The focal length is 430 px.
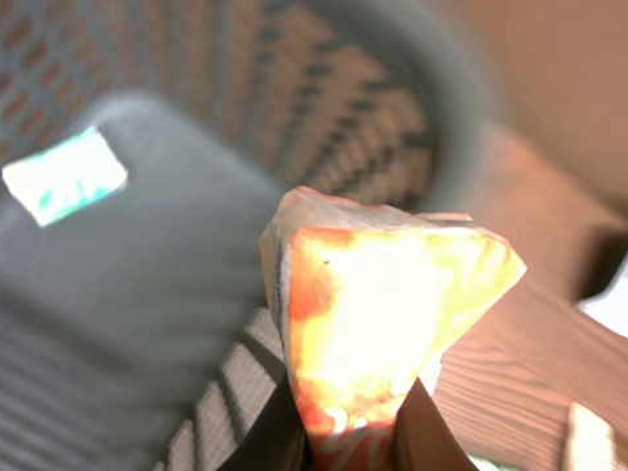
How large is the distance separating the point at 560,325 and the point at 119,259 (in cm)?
49.0

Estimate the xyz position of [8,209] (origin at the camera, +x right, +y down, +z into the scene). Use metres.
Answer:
(-0.248, -0.021, 0.367)

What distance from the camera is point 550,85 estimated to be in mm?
467

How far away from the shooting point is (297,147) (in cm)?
34.2

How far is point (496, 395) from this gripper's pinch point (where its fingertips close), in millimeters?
444

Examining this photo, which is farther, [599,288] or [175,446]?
[599,288]

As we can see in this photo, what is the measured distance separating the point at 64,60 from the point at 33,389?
0.847 ft

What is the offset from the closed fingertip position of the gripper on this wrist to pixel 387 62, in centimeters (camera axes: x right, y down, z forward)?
(3.0, -12.2, 11.8)

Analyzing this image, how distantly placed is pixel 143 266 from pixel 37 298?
0.084 metres

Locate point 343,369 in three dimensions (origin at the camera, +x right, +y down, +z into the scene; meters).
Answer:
(0.004, 0.019, 0.062)

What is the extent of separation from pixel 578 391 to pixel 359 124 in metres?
0.445

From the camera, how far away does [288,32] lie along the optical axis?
0.797 feet

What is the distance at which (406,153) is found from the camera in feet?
0.802

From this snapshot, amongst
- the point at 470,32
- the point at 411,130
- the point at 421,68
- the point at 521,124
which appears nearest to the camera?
the point at 421,68

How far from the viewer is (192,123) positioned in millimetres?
407

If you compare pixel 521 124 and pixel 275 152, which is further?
pixel 521 124

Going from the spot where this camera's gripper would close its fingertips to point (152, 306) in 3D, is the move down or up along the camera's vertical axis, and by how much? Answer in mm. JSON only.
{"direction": "down", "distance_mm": 28}

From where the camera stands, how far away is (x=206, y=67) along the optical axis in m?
0.326

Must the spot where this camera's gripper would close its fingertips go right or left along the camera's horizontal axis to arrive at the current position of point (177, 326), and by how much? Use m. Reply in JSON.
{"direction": "left", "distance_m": 0.126}

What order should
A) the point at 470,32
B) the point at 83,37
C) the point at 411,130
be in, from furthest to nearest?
the point at 470,32 → the point at 83,37 → the point at 411,130

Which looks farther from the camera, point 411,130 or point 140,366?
point 140,366

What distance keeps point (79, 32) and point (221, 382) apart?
0.296 meters

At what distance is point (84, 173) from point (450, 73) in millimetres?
302

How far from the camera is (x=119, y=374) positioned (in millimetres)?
370

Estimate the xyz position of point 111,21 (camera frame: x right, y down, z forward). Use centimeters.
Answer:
(-14.6, -15.6, 32.1)

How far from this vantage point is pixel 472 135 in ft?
0.609

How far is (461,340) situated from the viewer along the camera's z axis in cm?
46.5
